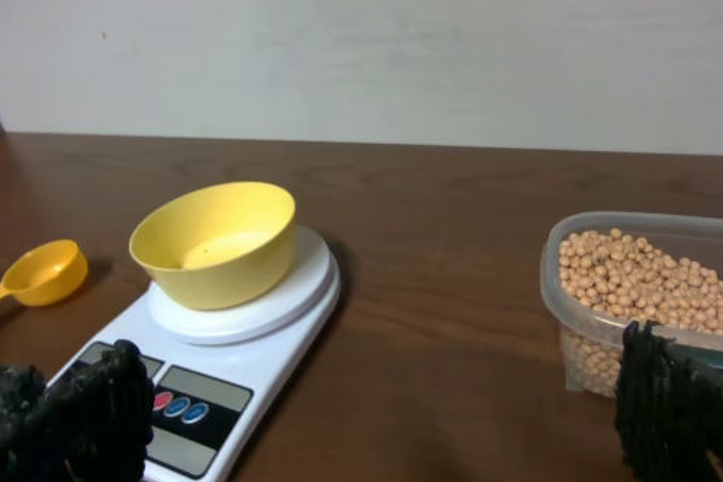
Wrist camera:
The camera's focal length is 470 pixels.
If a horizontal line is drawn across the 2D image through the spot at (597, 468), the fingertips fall above it.
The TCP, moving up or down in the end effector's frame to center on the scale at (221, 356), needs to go 139 millimetres down.
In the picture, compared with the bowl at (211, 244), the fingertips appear lower.
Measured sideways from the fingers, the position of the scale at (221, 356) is 101 millimetres to the left.
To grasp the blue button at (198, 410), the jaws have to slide left.
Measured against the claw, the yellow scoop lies left.
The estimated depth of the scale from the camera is 308 millimetres.
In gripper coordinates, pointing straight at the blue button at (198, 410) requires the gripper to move down.
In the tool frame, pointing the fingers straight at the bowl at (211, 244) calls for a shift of 133 millimetres to the left and 106 millimetres down.
